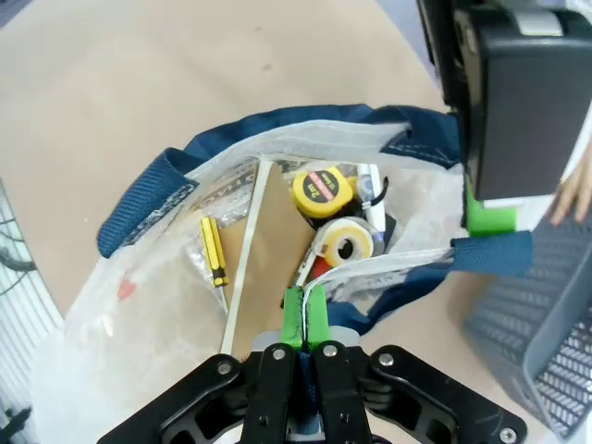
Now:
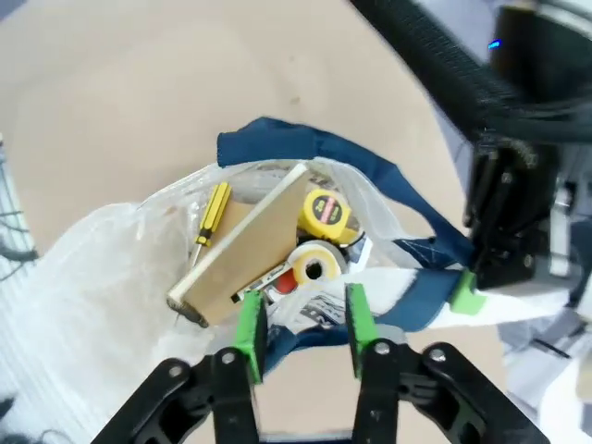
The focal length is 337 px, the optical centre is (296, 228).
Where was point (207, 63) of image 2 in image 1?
[178, 45]
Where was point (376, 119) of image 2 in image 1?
[361, 76]
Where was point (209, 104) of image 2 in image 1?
[183, 84]
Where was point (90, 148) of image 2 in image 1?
[72, 144]
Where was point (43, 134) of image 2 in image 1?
[29, 138]
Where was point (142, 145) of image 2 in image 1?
[121, 134]
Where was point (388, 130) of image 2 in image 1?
[375, 86]
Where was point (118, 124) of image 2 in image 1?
[97, 117]
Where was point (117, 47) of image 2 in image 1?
[92, 46]
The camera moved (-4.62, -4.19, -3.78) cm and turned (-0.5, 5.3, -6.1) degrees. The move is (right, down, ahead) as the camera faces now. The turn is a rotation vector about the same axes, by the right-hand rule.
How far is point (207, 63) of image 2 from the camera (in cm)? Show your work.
Same point in image 1: (178, 45)
Lens distortion: too large to triangulate
Depth by eye ~ 40.7 cm
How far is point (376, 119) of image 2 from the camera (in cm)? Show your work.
Same point in image 1: (361, 76)
Lens distortion: too large to triangulate
Depth by eye ~ 45.6 cm
